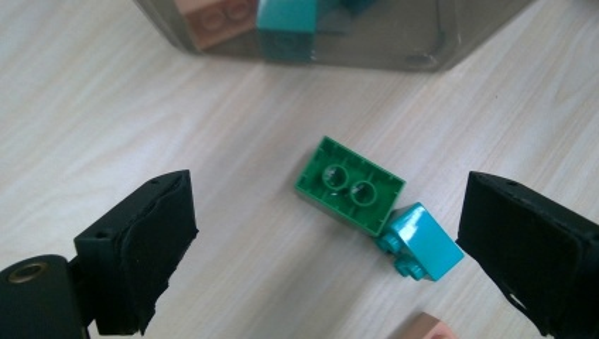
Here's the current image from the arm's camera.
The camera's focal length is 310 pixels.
(1) Taking depth into account, what's the distance between the teal brick near [423, 242] and the green brick near [349, 185]? (Unit: meters)
Solution: 0.045
(2) Estimate the camera's range to the teal brick near [423, 242]. (Unit: meters)
Solution: 0.141
(3) How far is pixel [348, 50] from pixel [221, 120]? (Unit: meters)
Solution: 0.093
(4) From the camera's point of view, is pixel [589, 133] more than 0.36 meters away? True or false?
Solution: False.
(5) Which one is closer up, the green brick near [349, 185] or pixel [221, 47]?
Solution: green brick near [349, 185]
